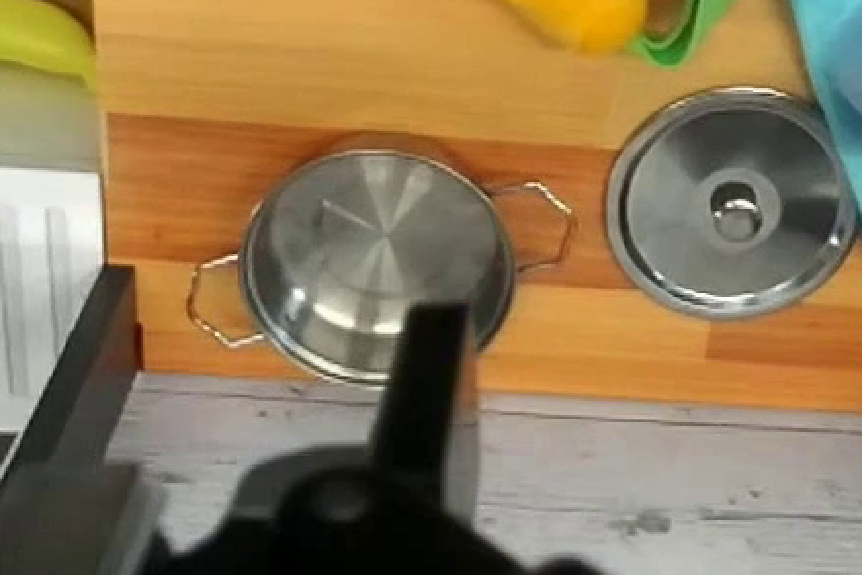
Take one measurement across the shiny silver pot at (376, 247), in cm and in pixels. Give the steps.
Physical size ~ 9.7 cm
Edges: (342, 381), (420, 139)
Apparent size = sqrt((420 - 342)**2 + (381 - 139)**2) = 254 px
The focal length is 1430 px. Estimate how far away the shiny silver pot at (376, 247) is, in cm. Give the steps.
Distance from the camera = focal length * physical size / apparent size = 1430 * 9.7 / 254 = 54.6 cm
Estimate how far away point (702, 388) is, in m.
0.577
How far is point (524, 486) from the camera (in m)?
0.522
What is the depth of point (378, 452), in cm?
12.3
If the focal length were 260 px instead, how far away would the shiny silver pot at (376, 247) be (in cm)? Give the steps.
Distance from the camera = focal length * physical size / apparent size = 260 * 9.7 / 254 = 9.9 cm
